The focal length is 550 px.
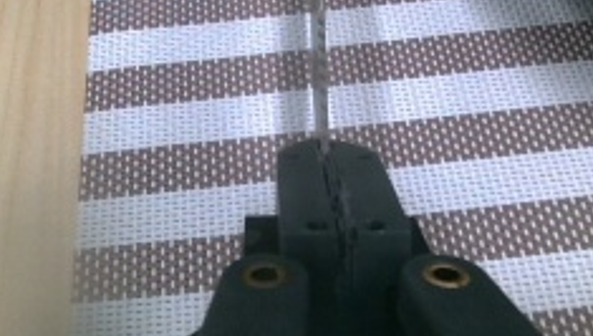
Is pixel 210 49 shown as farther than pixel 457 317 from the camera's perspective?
Yes

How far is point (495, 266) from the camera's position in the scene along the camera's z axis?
0.114m

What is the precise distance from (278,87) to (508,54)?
0.185ft

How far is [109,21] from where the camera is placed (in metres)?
0.139

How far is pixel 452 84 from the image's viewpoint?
13.1 centimetres

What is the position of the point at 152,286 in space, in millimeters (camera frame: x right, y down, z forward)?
(-30, 24, 113)

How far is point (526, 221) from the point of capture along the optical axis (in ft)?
0.386

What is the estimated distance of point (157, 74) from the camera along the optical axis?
133 mm

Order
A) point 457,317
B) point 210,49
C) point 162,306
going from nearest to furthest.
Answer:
point 457,317
point 162,306
point 210,49

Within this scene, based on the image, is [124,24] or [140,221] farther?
[124,24]

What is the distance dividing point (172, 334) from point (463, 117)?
0.260 ft

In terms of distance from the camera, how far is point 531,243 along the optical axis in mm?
116

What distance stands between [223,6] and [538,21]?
8.0 centimetres

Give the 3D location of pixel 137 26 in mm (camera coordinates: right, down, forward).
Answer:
(-41, -36, 139)

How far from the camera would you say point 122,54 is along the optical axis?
135 mm

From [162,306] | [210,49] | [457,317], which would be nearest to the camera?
[457,317]

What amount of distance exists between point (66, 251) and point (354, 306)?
0.231 ft

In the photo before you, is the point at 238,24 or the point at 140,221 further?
the point at 238,24

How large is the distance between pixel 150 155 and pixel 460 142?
0.070 meters

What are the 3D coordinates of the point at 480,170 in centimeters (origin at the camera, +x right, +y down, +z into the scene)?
(4.0, 0.0, 12.2)

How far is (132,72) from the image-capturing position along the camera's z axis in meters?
0.133

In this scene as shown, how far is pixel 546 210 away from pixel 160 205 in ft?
0.272

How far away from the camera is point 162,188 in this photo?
12.1cm
